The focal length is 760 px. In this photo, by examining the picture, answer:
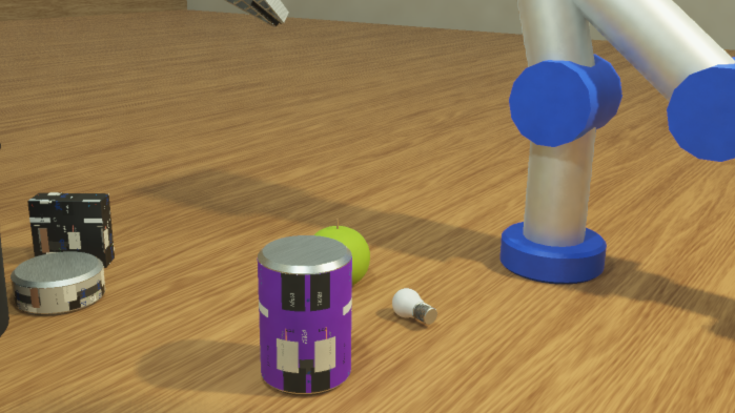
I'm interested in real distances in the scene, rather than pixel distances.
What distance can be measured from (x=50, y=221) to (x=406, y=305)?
1.303 feet

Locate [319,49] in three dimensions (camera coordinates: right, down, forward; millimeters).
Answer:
(-176, -572, 2776)

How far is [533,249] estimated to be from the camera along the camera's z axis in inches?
31.97

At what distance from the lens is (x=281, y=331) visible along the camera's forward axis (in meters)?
0.583

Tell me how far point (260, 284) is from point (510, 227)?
1.248ft

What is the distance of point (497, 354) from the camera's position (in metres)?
0.668

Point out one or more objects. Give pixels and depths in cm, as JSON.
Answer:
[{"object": "box", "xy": [72, 224], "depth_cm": 81.9}, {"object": "can", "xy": [58, 283], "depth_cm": 71.6}, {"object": "bulb", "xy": [413, 306], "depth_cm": 71.2}]

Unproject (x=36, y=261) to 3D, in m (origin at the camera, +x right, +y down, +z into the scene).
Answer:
(-0.331, 0.055, 0.762)

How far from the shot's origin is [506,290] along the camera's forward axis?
31.33 inches

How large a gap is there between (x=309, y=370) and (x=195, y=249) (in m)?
0.349

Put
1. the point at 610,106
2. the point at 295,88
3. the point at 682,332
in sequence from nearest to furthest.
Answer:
1. the point at 682,332
2. the point at 610,106
3. the point at 295,88

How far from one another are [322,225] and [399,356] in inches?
13.55

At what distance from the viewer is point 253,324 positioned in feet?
2.347

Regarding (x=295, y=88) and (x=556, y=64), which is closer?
(x=556, y=64)

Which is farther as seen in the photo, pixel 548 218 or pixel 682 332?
pixel 548 218

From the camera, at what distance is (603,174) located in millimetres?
1224

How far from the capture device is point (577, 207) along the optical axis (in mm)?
810

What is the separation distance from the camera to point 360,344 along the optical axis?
2.237 feet
